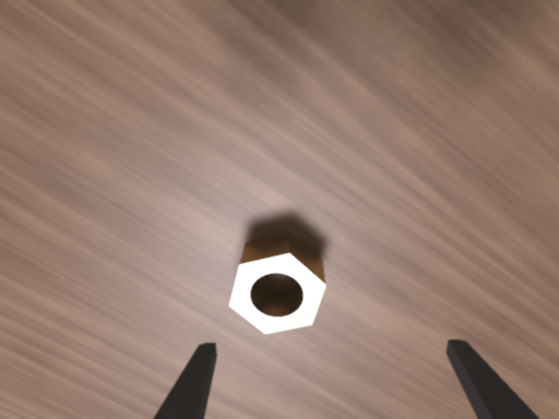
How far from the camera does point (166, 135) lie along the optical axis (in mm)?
179

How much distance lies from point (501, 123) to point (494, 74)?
21 millimetres

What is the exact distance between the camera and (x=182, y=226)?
19.7cm

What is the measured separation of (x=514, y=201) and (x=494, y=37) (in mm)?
71

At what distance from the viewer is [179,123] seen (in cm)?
17.7

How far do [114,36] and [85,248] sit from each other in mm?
100

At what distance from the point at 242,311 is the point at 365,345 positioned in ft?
0.243

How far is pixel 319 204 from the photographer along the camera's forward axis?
0.189 m

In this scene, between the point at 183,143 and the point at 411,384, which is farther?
the point at 411,384

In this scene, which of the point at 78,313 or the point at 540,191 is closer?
the point at 540,191

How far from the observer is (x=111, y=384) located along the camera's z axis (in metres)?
0.240

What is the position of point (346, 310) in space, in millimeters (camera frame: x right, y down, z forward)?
(34, 51, 213)

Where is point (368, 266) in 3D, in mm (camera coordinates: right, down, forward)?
(43, 28, 202)

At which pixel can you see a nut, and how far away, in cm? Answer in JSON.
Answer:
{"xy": [272, 302], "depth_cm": 20.1}

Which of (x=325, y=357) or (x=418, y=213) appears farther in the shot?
(x=325, y=357)

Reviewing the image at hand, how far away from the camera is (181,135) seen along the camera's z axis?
0.586 ft

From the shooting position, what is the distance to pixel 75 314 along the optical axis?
0.724 feet

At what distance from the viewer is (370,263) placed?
0.201 m
